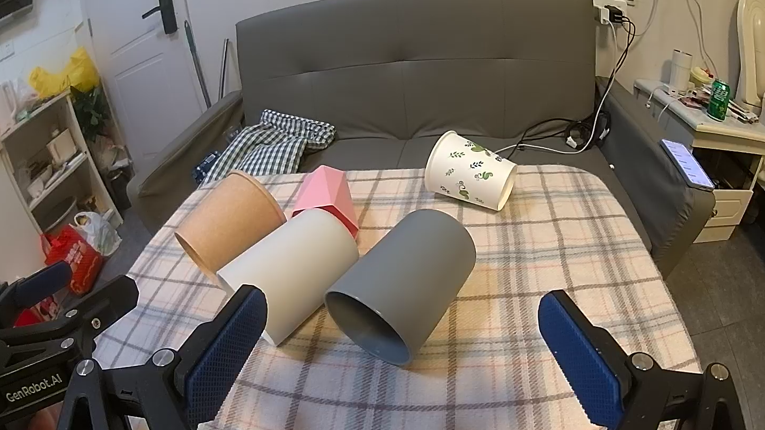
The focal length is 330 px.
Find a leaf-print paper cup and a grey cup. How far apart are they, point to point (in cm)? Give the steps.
Leaf-print paper cup: pixel (461, 170), depth ≈ 32.0 cm
Grey cup: pixel (388, 303), depth ≈ 17.7 cm
Offset across the image ≈ 10.8 cm
Depth offset = 32.0 − 17.7 = 14.3 cm
Total distance = √(offset across the image² + depth offset²) = √(10.8² + 14.3²) = 17.9 cm
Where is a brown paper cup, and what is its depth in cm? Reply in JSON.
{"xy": [240, 213], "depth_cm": 26.5}
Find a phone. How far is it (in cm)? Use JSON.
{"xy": [682, 153], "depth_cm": 49.8}
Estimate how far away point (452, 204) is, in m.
0.35
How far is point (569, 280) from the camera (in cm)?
24.9
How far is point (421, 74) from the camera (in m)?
0.89
